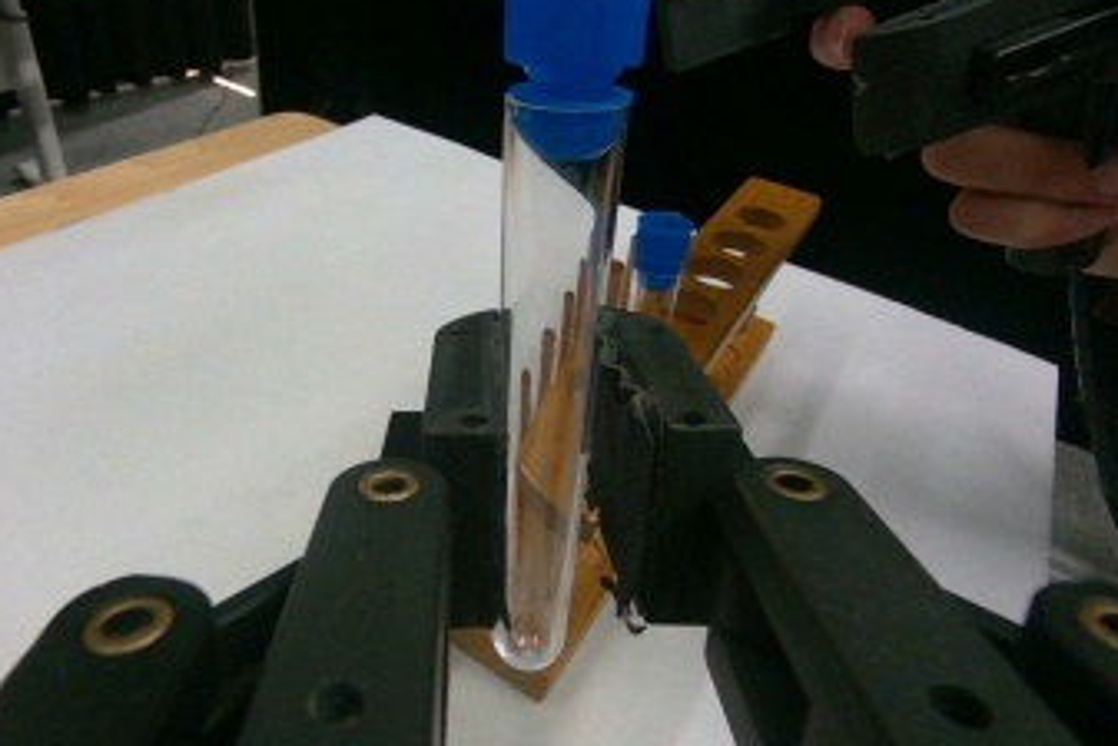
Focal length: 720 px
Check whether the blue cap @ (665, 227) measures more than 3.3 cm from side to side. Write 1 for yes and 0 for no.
0
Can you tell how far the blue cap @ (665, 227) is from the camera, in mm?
Roughly 208 mm from the viewpoint.
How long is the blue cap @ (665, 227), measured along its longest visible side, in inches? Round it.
I'd guess 1 in.
